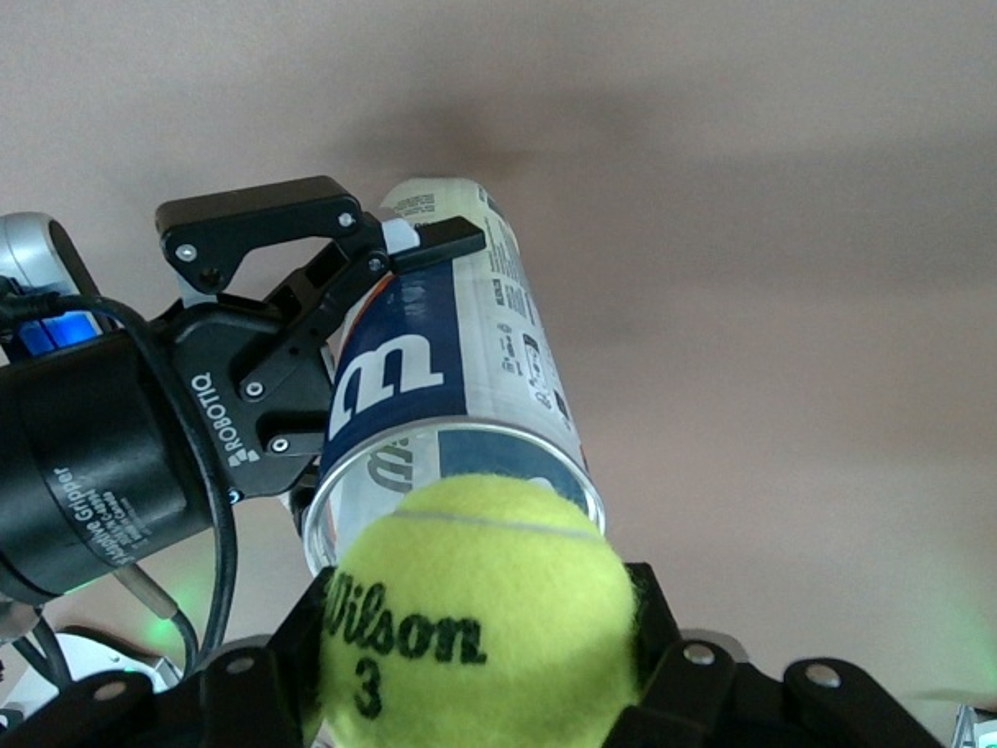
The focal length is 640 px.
end-effector offset to the can ... Left by 0.4 inches, up by 2.0 inches, forward by 0.3 inches.
fingertip distance (the yellow-green tennis ball) ... 2.1 inches.
